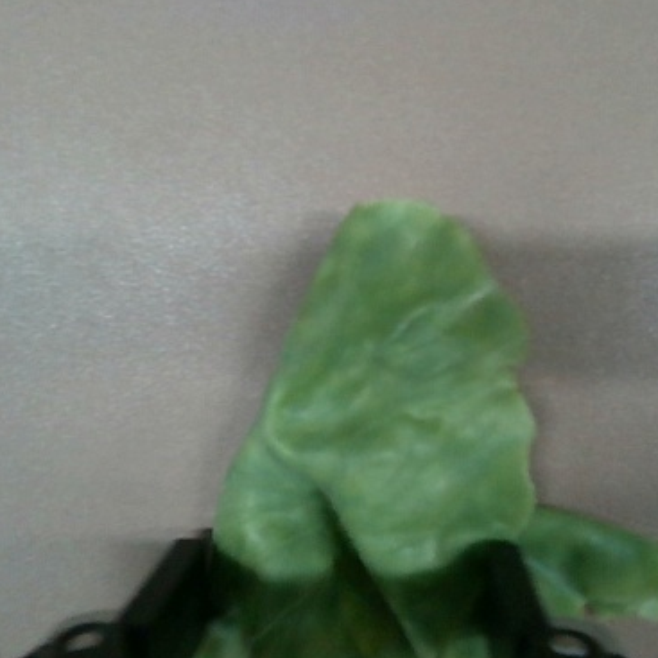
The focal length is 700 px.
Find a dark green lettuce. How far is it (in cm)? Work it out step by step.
Location: (380, 461)
Edge pixels: (220, 605), (523, 400)
Size in the image = √((523 - 220)² + (605 - 400)²) = 366 px
Physical size ≈ 7.3 cm
Distance = focal length × physical size / size in the image = 700 × 7.3 / 366 = 14.0 cm
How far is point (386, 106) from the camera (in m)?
0.148
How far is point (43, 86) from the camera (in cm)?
14.7
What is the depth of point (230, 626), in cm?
14.0
